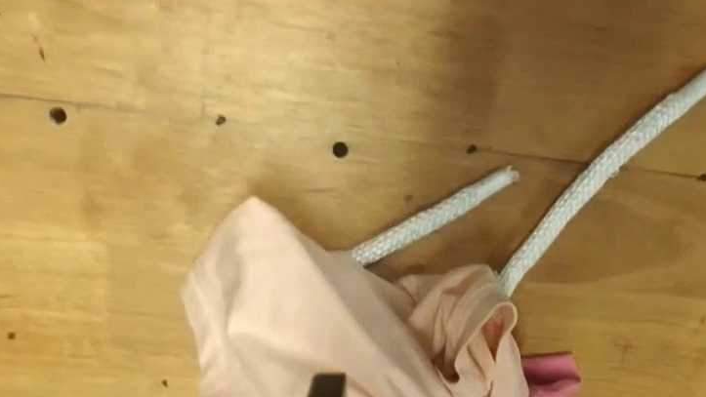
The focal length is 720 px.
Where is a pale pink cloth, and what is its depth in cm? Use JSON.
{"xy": [297, 314], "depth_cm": 35.8}
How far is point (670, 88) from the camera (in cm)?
42.9
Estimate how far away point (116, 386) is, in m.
0.44
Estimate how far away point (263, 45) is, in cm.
40.6
